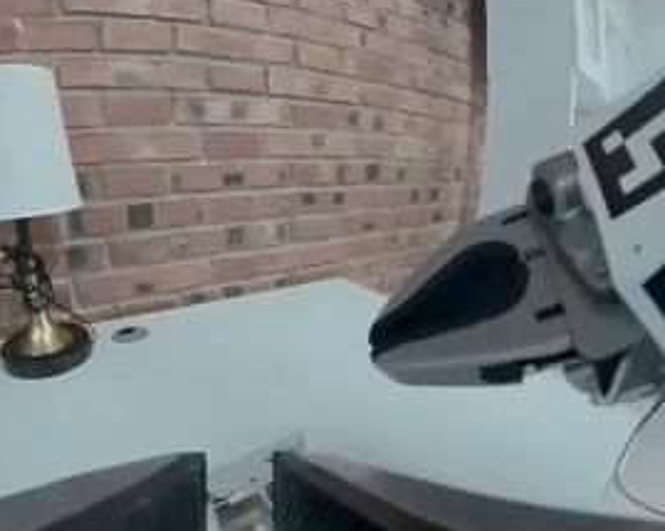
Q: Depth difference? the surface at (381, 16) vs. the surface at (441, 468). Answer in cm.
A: Around 44.6 cm deeper.
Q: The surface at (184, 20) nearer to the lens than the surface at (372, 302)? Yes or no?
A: yes
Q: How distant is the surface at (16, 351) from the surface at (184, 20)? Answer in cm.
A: approx 57.9 cm
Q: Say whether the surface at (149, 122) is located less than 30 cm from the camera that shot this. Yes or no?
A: no
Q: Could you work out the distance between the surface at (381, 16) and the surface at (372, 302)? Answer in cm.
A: Best guess: 64.8 cm.
